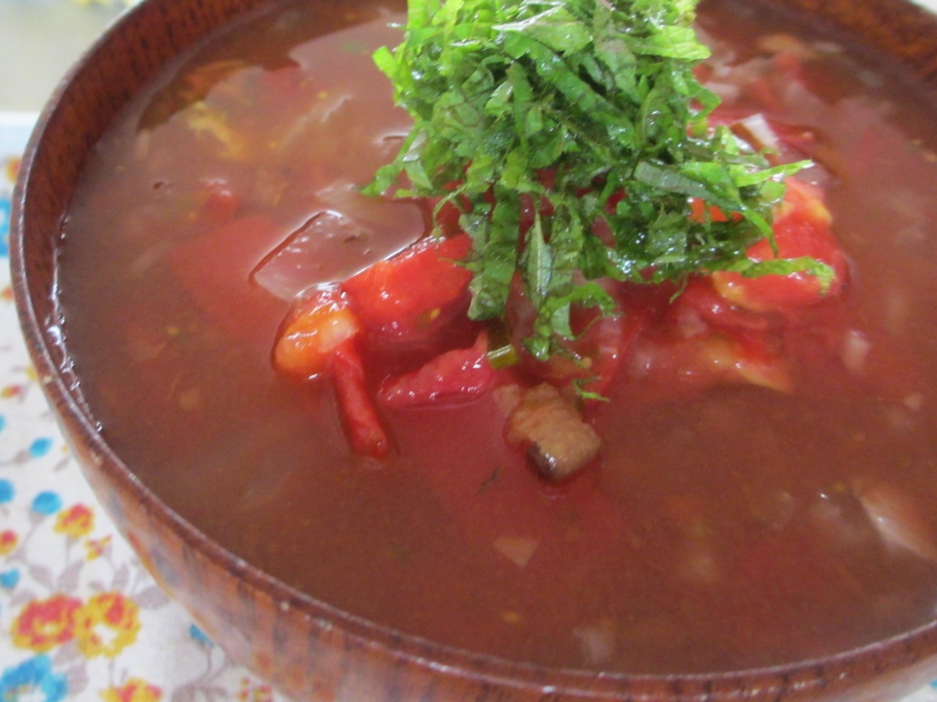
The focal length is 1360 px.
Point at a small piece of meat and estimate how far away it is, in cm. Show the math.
Pixel: (549, 430)
Endpoints: (508, 386), (582, 468)
Span in pixels = √((582 − 508)² + (468 − 386)²) = 110 px
Physical span ≈ 1.3 cm
Depth = focal length × physical span / span in pixels = 1360 × 1.3 / 110 = 16.1 cm
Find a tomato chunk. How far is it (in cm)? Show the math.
Pixel: (333, 358)
Endpoints: (301, 295), (376, 456)
Span in pixels = √((376 − 301)² + (456 − 295)²) = 178 px
Physical span ≈ 2.2 cm
Depth = focal length × physical span / span in pixels = 1360 × 2.2 / 178 = 16.8 cm
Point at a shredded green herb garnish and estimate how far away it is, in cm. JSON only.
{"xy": [576, 121], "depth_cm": 17.0}
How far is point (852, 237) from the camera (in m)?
0.188
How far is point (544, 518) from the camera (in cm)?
15.5
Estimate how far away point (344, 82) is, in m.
0.213
